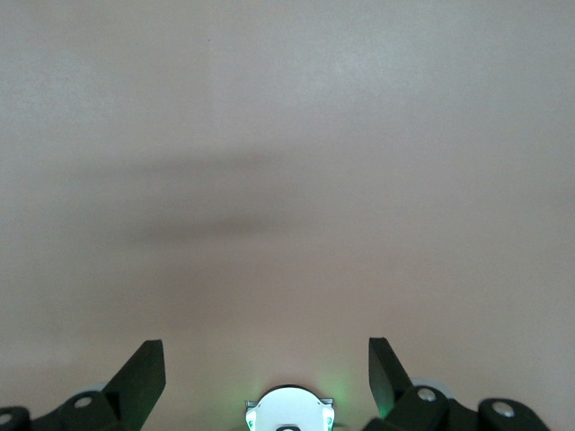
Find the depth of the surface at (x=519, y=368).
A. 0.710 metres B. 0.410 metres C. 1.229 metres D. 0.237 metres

A. 0.710 metres

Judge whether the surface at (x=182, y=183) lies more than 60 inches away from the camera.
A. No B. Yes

A. No

